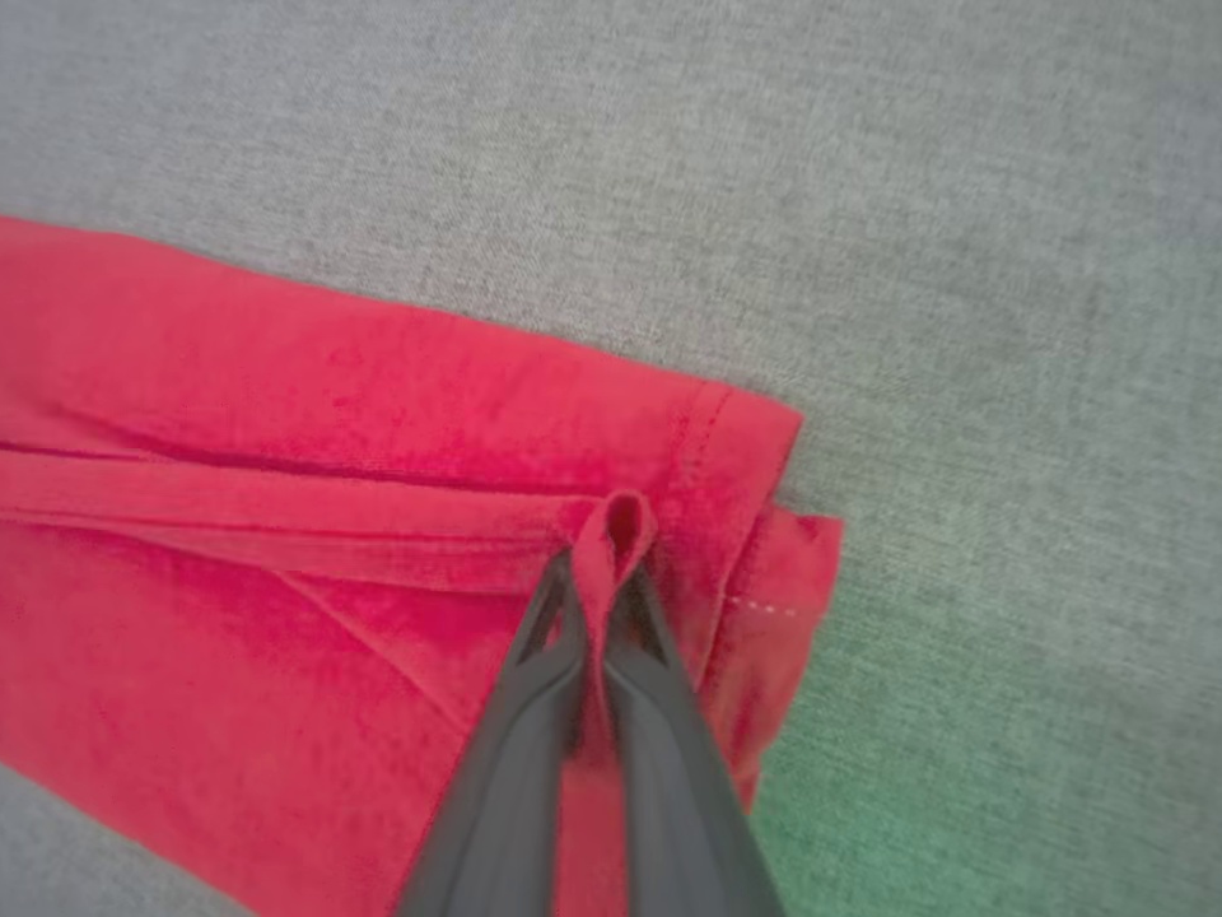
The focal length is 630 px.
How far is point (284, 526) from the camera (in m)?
0.127
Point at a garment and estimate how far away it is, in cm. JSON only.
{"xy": [182, 488], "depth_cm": 13.5}
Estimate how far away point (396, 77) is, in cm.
16.1
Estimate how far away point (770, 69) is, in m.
0.133
